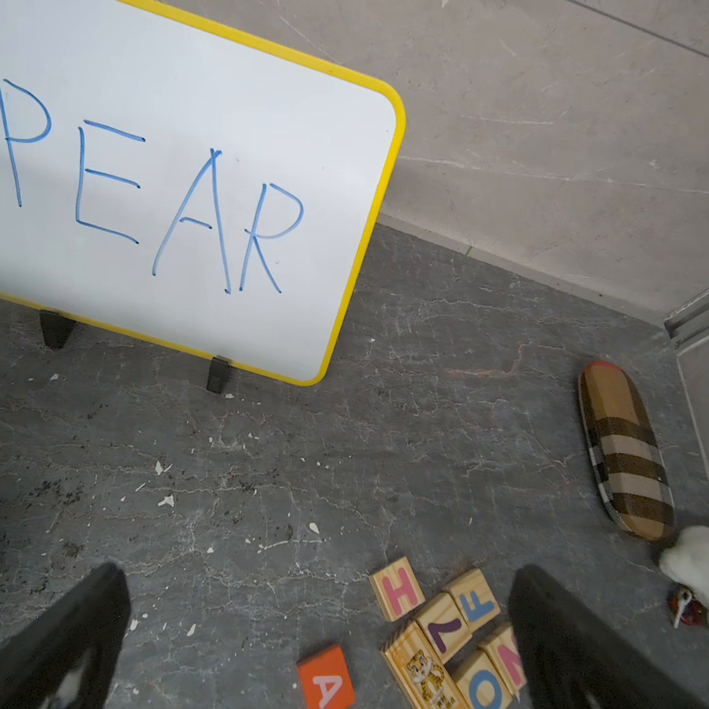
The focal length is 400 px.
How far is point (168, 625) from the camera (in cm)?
26.0
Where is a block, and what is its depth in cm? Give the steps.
Pixel: (325, 683)
Opposite edges: (302, 687), (349, 674)
Size in pixels = √((349 - 302)² + (687 - 674)²) = 49 px
Physical size ≈ 3.1 cm
Depth = focal length · physical size / size in pixels = 400 · 3.1 / 49 = 25.3 cm
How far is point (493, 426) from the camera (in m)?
0.39
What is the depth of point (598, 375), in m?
0.40
